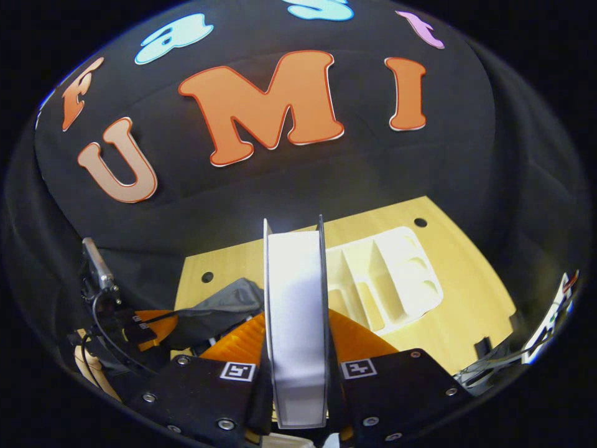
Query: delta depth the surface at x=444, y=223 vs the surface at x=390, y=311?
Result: It's 21 centimeters farther away.
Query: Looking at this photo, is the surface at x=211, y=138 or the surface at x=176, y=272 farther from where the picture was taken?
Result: The surface at x=176, y=272 is more distant.
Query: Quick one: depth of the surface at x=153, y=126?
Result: 34 centimeters from the camera.
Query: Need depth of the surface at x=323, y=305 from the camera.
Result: About 11 centimeters.
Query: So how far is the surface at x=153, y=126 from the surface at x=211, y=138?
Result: 17 centimeters or so.
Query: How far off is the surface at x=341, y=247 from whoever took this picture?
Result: 47 centimeters from the camera.
